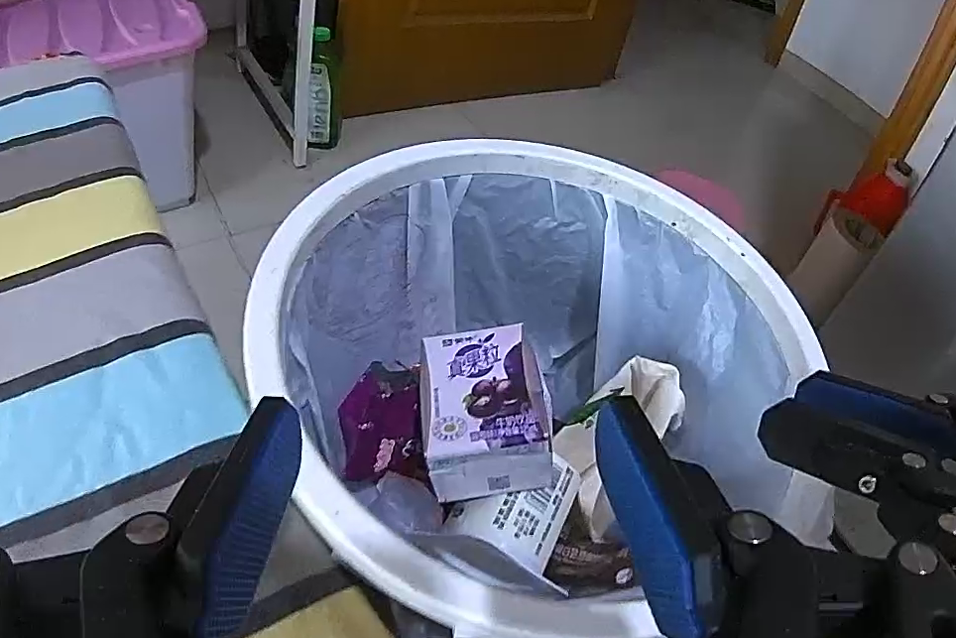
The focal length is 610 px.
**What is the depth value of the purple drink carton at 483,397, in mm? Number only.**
256

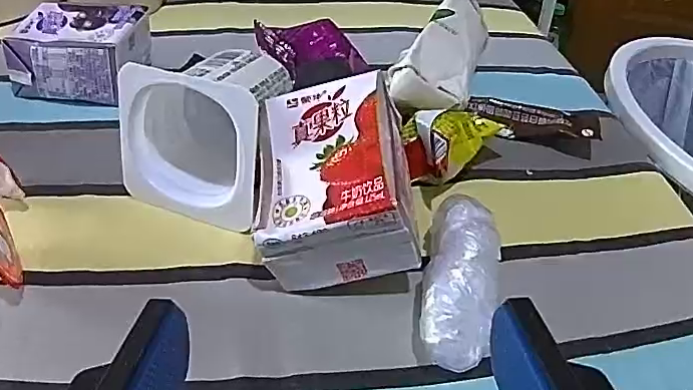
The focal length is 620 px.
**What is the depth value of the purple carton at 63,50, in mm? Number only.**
293

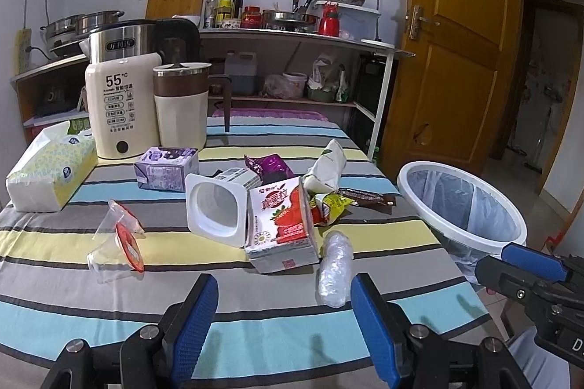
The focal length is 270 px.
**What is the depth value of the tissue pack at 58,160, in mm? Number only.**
256

